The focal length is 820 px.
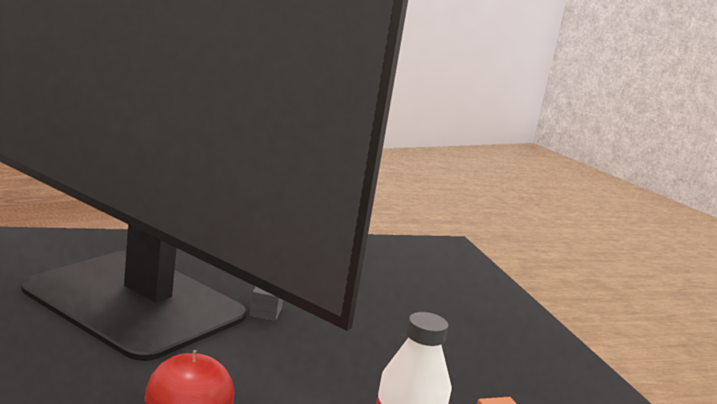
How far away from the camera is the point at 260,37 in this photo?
2.501 ft

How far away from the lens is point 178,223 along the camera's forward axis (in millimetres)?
873

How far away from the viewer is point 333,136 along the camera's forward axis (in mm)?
734

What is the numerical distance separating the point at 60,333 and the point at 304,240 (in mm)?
293

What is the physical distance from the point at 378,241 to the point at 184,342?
1.475 feet

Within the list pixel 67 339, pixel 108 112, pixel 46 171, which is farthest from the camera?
pixel 46 171

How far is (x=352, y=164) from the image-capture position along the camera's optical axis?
727 millimetres

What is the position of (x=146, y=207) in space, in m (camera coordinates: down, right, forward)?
(0.006, -0.233, 0.899)

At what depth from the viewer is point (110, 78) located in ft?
2.939

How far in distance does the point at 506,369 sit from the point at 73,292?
1.639 ft

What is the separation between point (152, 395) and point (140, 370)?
0.406ft

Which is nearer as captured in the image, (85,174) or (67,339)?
(67,339)

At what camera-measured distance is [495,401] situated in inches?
31.47

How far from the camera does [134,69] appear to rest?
0.871 m

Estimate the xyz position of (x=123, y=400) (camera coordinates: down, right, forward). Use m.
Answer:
(0.185, -0.219, 0.767)

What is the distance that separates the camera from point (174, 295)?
0.959 metres

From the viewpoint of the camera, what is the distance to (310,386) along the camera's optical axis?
0.839m

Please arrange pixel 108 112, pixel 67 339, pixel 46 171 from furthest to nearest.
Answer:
pixel 46 171 > pixel 108 112 > pixel 67 339

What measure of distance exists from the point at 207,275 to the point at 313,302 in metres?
0.304

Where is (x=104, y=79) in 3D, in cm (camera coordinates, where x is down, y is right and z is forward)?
(-13.4, -27.9, 90.2)

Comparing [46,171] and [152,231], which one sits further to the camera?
[46,171]

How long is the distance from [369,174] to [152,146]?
0.280 m

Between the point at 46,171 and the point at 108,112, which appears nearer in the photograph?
the point at 108,112
